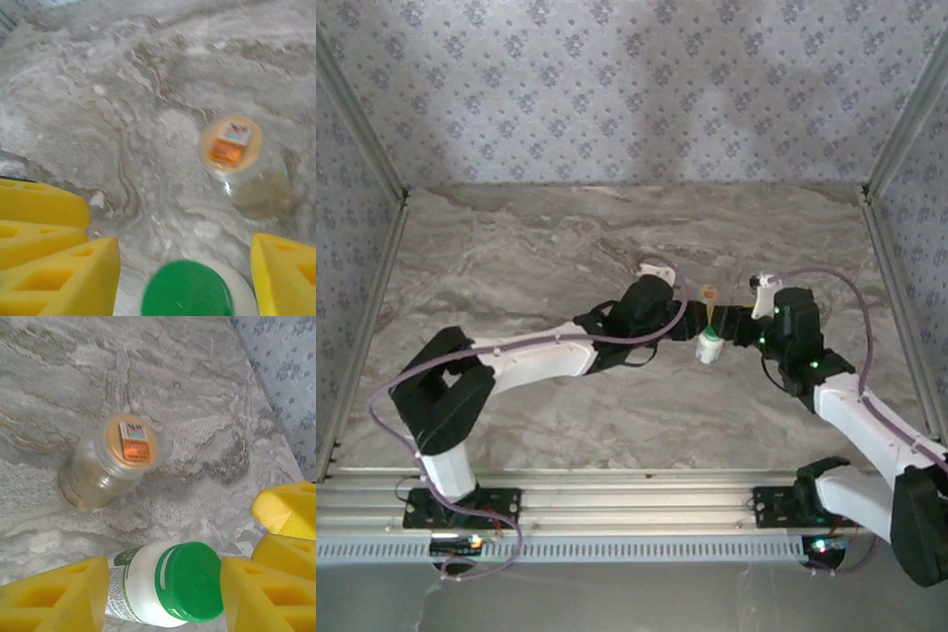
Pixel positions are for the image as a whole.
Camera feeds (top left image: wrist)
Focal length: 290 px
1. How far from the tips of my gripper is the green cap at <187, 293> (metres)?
approx. 0.037 m
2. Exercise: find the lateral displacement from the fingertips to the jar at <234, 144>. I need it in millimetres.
right: 29 mm
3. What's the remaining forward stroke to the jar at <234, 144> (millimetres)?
approx. 74 mm
